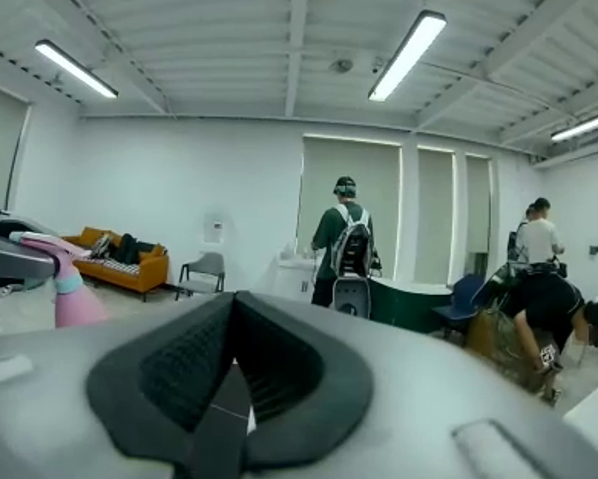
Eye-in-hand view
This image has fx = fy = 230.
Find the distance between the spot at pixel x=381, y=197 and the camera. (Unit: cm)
Its depth is about 354.5 cm.
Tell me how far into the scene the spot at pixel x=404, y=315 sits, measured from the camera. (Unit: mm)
Estimated at 2949 mm.
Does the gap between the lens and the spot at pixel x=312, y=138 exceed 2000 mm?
Yes
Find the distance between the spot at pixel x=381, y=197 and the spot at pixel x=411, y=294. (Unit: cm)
About 144.4 cm, straight-line.
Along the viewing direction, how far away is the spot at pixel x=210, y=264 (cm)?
I'd say 274.5 cm.
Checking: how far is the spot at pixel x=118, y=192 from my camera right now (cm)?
Approximately 290.1 cm.
